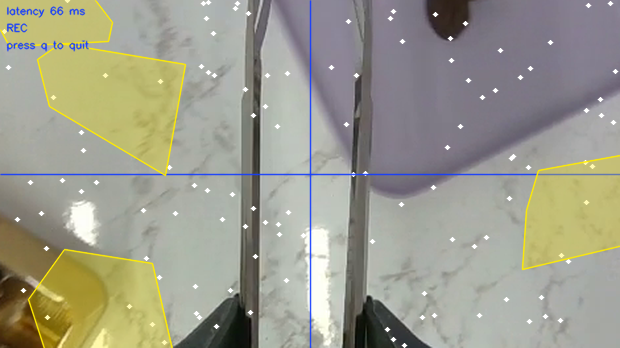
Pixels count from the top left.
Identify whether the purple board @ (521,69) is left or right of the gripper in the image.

right

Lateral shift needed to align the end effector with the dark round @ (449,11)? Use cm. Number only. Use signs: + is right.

+9.2

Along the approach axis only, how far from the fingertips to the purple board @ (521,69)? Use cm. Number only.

22.5

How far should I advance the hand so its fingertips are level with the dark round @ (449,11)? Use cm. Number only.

23.5

